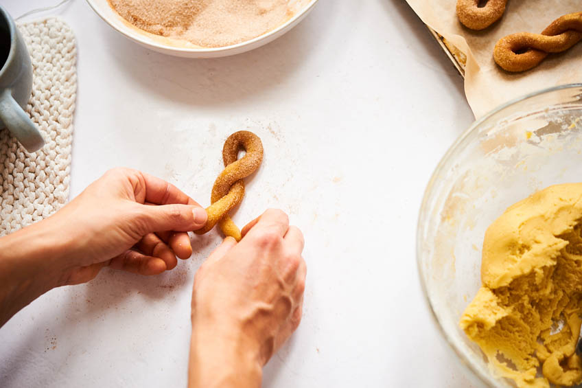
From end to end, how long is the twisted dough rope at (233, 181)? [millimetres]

95 mm, roughly.

